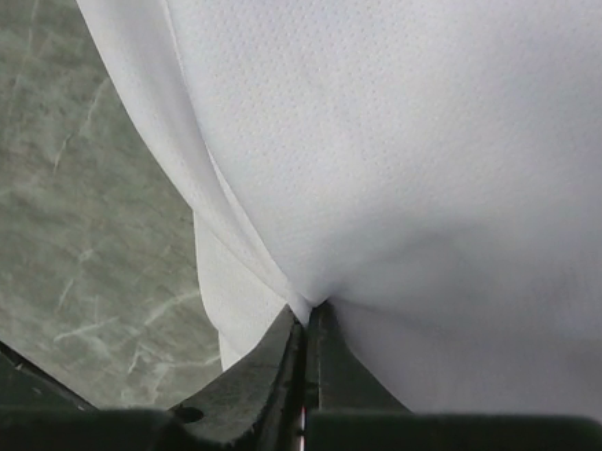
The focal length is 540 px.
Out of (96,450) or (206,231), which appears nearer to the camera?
(96,450)

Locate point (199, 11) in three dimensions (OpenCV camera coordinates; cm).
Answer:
(-2.1, -4.5, 11.6)

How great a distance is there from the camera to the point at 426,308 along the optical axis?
0.138m

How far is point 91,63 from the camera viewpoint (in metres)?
0.175

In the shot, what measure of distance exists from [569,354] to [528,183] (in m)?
0.052

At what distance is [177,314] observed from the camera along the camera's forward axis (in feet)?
0.706

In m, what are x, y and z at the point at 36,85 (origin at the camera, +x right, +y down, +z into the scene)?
(-0.090, -0.047, 0.189)

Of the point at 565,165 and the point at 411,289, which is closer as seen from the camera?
the point at 565,165

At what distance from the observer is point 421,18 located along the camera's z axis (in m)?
0.112

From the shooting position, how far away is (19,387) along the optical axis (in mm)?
294

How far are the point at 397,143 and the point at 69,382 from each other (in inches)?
9.08

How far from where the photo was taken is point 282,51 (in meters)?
0.119

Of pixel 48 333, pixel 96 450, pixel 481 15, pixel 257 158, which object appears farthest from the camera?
pixel 48 333

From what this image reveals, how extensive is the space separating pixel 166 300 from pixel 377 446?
192 millimetres

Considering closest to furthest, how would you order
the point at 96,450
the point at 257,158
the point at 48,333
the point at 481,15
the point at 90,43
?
the point at 96,450, the point at 481,15, the point at 257,158, the point at 90,43, the point at 48,333

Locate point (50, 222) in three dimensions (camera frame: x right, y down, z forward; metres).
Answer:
(-0.100, -0.001, 0.221)

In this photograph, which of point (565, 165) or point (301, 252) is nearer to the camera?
point (565, 165)

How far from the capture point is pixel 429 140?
0.118m

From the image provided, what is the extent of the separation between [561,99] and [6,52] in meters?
0.175

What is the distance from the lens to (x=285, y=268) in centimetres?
14.2

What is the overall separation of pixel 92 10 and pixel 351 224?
94 mm

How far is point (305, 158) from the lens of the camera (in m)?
0.127
